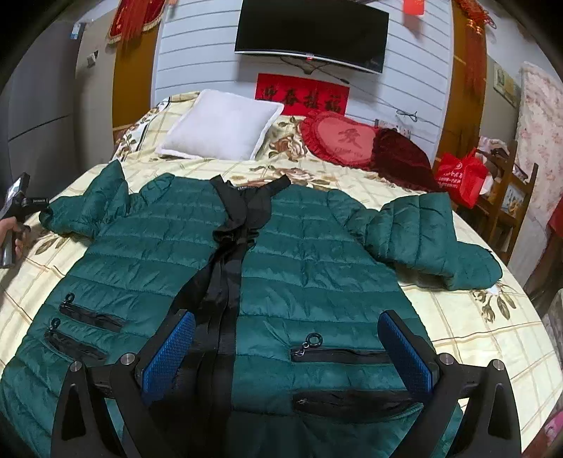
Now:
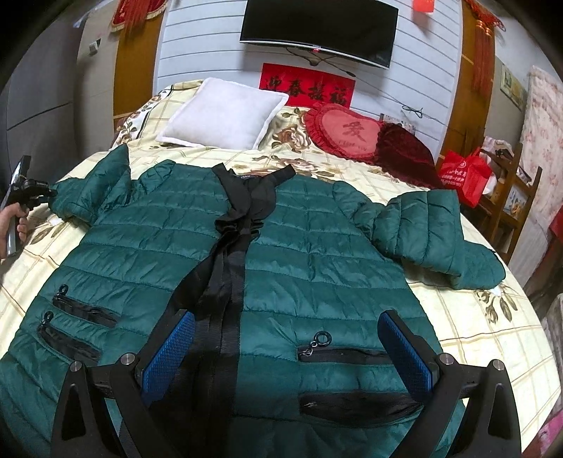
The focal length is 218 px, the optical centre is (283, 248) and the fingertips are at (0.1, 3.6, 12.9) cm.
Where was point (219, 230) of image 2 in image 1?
[217, 240]
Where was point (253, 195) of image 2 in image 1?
[250, 205]
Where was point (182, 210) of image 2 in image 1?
[182, 222]
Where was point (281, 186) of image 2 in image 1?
[277, 196]
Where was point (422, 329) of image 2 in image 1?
[416, 330]
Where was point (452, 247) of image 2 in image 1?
[444, 249]
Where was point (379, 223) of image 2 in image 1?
[372, 229]
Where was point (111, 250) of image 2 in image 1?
[115, 260]
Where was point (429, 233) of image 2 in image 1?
[421, 236]
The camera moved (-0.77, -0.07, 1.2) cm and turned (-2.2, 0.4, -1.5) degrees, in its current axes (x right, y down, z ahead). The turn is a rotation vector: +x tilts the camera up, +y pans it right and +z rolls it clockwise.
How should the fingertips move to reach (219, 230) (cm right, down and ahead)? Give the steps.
In image 1: (217, 240)
Lens distortion: small
Without the rotation = (217, 240) rotated by (2.2, -0.4, 1.5) degrees = (216, 230)
Shift in x = 216 - 219 = -3 px, too small to triangulate
Depth ~ 24.5 cm
Right of the camera ~ -7.5 cm
Down from the camera ~ -2.2 cm
From the fingertips = (right, down, depth) - fingertips = (-7.5, -2.2, 24.5) - (0.1, 3.6, 12.9) = (-7.6, -5.8, 11.6) cm
Would the fingertips close on that exact spot? no
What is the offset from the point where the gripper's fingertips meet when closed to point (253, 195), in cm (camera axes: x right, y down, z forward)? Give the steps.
In image 1: (250, 205)
Lens distortion: small
Without the rotation = (250, 205) rotated by (2.2, -0.4, 1.5) degrees = (249, 195)
Shift in x = 249 - 253 = -4 px, too small to triangulate
Depth ~ 30.3 cm
Right of the camera ~ -4.2 cm
Down from the camera ~ -7.7 cm
From the fingertips = (right, down, depth) - fingertips = (-4.2, -7.7, 30.3) - (0.1, 3.6, 12.9) = (-4.3, -11.3, 17.4) cm
Would the fingertips close on that exact spot? no
